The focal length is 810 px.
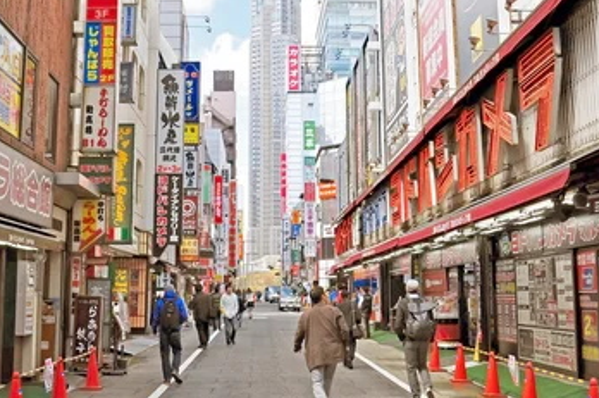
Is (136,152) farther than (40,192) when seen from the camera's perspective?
Yes

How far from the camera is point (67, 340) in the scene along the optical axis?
18.5 metres

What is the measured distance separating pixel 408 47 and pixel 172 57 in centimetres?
1696

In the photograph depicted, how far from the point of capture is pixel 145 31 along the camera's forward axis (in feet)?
109

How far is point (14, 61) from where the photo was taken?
559 inches

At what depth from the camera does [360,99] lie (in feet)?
158

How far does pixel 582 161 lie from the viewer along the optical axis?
1145 cm

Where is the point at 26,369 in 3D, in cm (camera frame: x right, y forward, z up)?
(-524, 1551, -327)

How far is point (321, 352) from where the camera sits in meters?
11.2

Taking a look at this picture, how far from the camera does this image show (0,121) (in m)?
13.4

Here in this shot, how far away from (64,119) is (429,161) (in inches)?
444

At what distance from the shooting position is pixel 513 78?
1651 cm

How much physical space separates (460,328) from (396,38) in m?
15.4

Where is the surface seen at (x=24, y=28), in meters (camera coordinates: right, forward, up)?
(-5.10, 14.65, 3.16)

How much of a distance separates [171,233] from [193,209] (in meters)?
11.4

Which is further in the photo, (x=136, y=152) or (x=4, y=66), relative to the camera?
(x=136, y=152)

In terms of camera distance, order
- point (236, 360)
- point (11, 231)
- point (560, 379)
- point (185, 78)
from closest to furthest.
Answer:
1. point (11, 231)
2. point (560, 379)
3. point (236, 360)
4. point (185, 78)

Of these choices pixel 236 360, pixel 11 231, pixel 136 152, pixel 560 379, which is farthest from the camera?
pixel 136 152

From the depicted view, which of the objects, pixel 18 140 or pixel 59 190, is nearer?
pixel 18 140

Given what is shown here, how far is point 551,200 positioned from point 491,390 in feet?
10.6

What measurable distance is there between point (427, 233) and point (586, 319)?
609 centimetres

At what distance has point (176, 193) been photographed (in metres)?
34.0

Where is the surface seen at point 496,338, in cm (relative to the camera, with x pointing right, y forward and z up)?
(469, 2000, -331)
